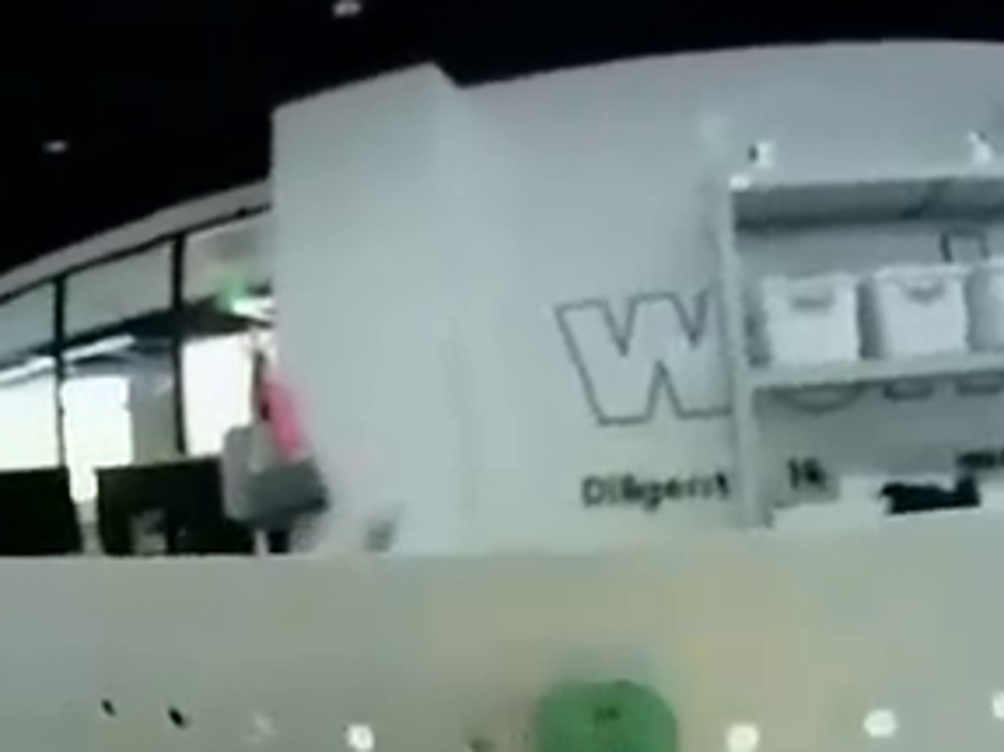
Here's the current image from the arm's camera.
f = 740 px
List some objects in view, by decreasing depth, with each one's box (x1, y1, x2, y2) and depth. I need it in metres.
- black computer monitor: [98, 458, 252, 556]; 2.991 m
- white storage bin: [759, 273, 861, 367]; 1.976 m
- white storage bin: [868, 262, 969, 360]; 1.943 m

